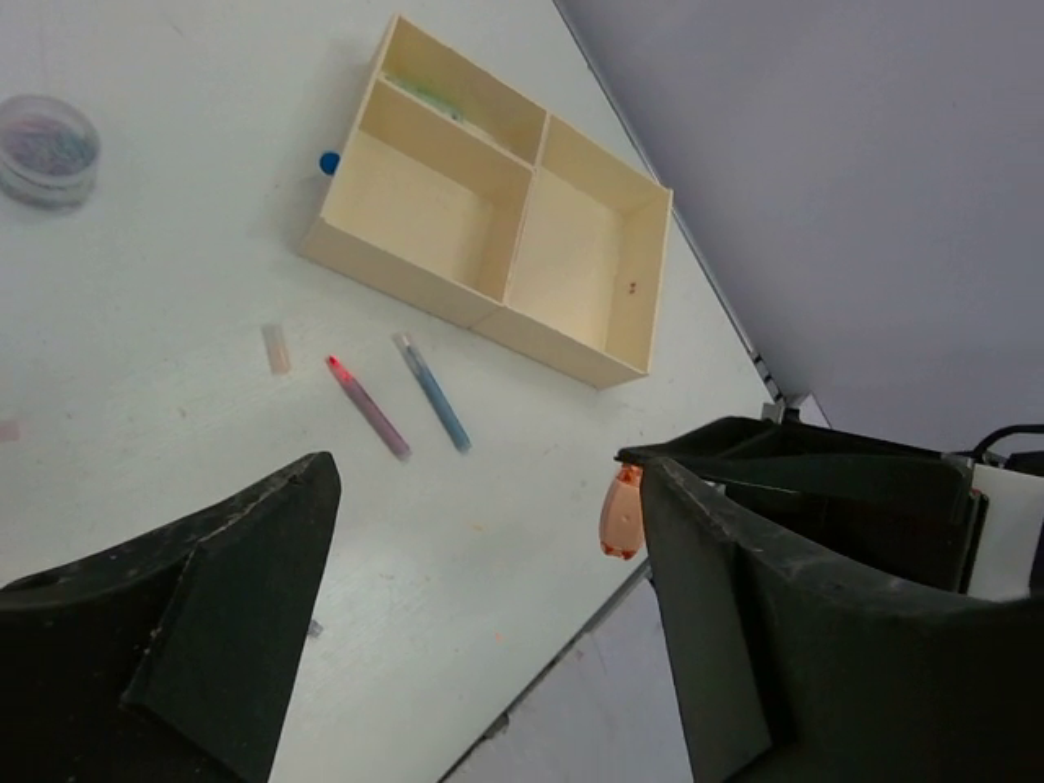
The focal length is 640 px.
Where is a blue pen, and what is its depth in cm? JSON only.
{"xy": [408, 349], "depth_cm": 57.1}
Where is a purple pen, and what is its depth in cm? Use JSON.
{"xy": [346, 379], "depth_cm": 53.3}
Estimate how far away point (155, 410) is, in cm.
45.8
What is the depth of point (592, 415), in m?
0.672
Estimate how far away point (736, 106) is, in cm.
74.5
